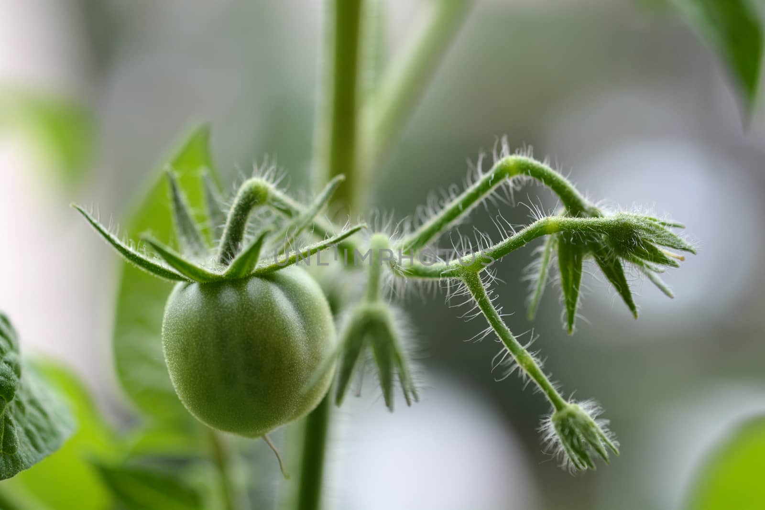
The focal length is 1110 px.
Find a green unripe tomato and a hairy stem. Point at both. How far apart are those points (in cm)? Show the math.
Green unripe tomato: at (248, 349), depth: about 11.9 cm
Hairy stem: at (488, 187), depth: about 12.4 cm
Offset in the image plane: about 3.2 cm
Depth offset = 12.4 - 11.9 = 0.5 cm
Straight-line distance = sqrt(offset in the image plane^2 + depth offset^2) = sqrt(3.2^2 + 0.5^2) = 3.2 cm
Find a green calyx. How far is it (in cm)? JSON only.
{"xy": [231, 234], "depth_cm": 12.5}
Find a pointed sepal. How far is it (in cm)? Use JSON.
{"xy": [132, 252], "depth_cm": 11.9}
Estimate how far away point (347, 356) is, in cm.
12.1
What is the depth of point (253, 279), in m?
0.12
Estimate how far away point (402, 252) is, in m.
0.13
